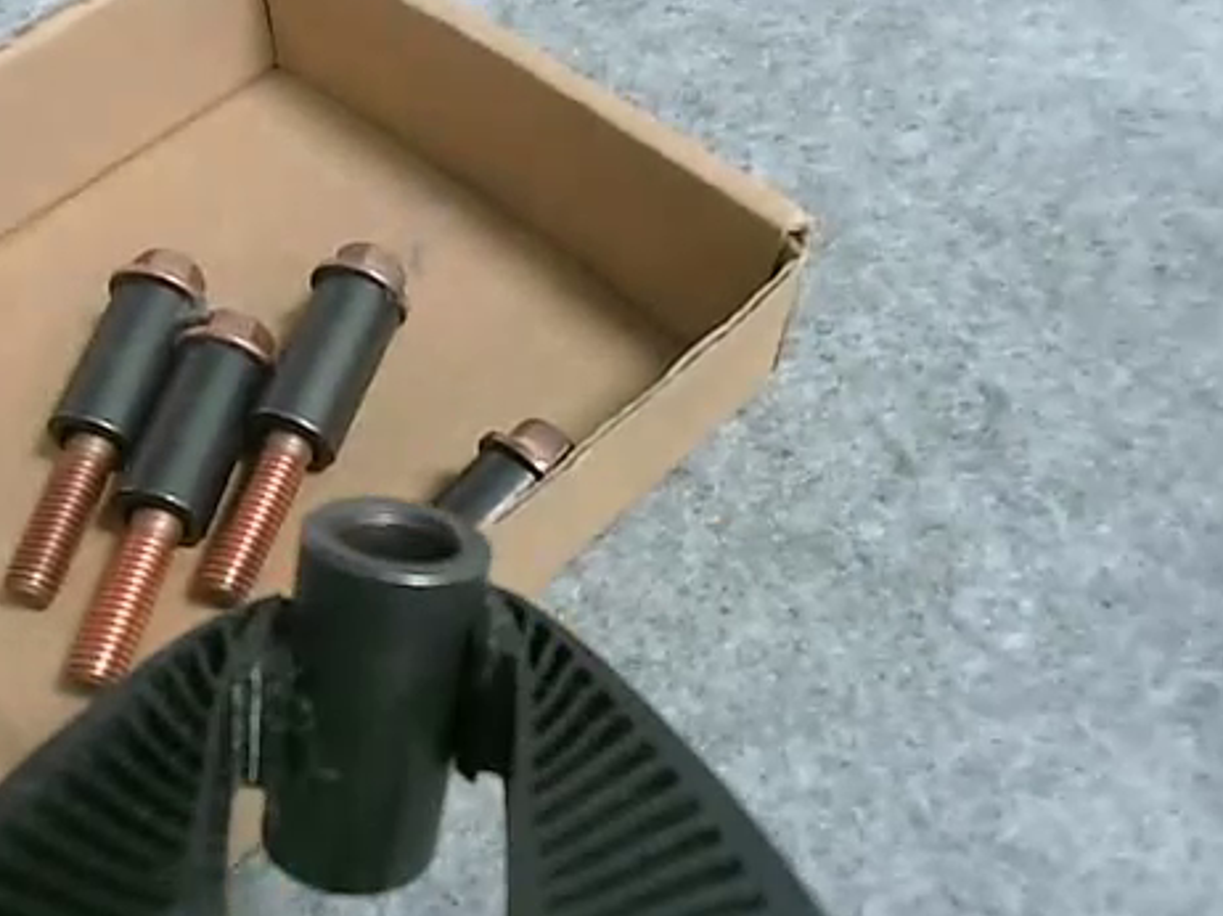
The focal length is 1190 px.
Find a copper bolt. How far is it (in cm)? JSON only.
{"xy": [123, 610], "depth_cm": 19.5}
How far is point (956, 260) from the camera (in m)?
0.234
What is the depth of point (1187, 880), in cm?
16.3
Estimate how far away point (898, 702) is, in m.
0.182
